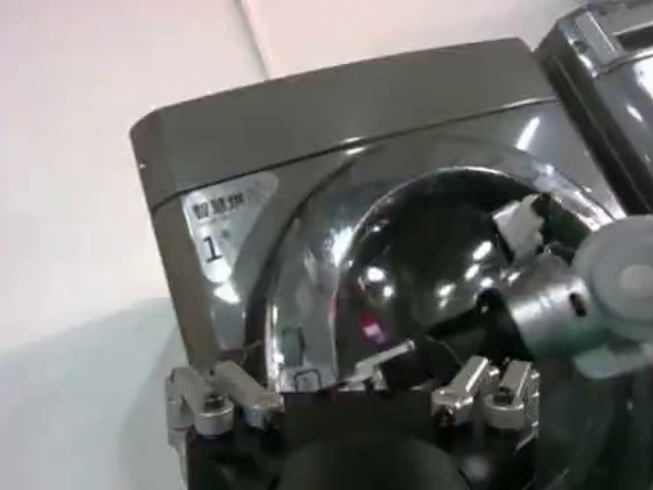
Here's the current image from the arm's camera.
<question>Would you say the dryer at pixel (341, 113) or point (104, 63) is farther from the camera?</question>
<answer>point (104, 63)</answer>
